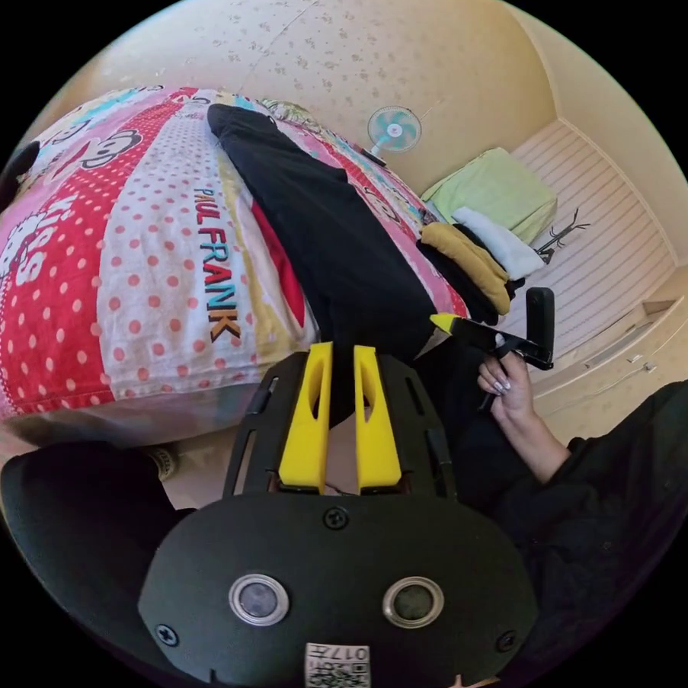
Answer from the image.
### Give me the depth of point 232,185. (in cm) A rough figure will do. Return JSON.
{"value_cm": 23}

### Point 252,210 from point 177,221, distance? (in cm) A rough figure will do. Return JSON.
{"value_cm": 11}

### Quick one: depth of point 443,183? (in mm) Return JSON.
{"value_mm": 1861}

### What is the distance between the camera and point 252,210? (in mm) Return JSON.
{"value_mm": 237}

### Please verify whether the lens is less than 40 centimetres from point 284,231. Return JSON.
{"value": true}

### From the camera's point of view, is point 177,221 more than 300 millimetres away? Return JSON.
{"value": false}

